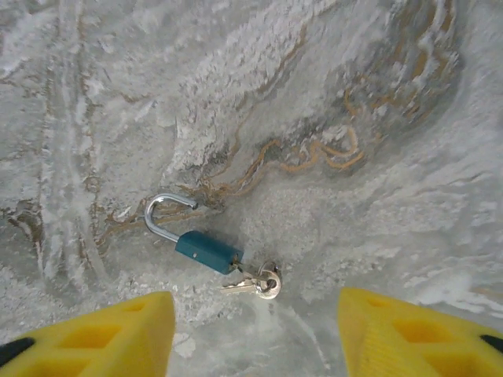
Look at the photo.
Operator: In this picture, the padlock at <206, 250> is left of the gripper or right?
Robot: Left.
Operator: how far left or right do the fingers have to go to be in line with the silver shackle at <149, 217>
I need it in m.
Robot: 0.057 m to the left.
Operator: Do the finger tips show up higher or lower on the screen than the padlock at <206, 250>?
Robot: Lower.
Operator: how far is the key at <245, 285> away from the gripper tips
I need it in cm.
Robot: 5.7 cm.
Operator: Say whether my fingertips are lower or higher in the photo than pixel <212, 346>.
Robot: Higher.
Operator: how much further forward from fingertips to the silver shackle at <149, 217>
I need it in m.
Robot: 0.075 m.
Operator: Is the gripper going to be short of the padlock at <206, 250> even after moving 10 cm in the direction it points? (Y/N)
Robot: N.
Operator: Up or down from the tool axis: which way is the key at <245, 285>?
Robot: Down.
